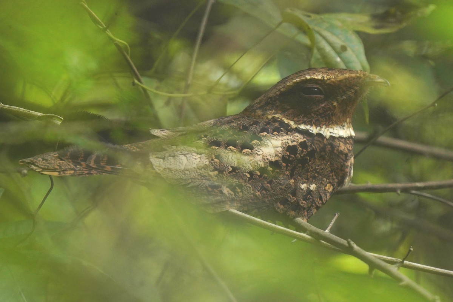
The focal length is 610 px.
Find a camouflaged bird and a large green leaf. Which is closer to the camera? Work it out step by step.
Camouflaged bird: at (246, 149), depth ≈ 31.7 cm
Large green leaf: at (328, 41), depth ≈ 38.4 cm
Depths: 31.7 < 38.4
Closer: camouflaged bird
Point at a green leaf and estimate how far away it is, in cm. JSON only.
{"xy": [380, 19], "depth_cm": 42.4}
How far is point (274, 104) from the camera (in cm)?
36.7
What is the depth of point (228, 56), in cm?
49.4
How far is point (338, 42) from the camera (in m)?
0.383
